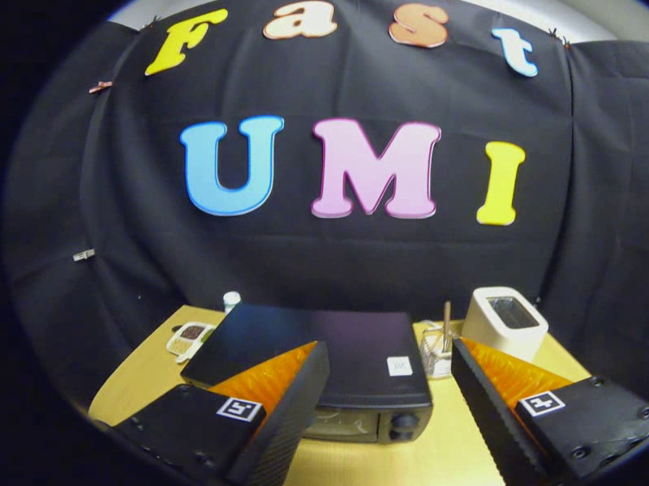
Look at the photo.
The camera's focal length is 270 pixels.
Operator: Work out how far the spot at 206,130 is from the wooden stick at 447,319. Give it in inches.
Robot: 35.7
Operator: Who is nearer to the camera, the spot at 468,108 or the wooden stick at 447,319?
Robot: wooden stick at 447,319
Operator: Now determine: the spot at 517,219 or the spot at 275,406, which is farther from the camera?
Robot: spot at 517,219
Operator: how far away is the spot at 560,83 from the camera in this shot
Give it in inches.
Robot: 22.0
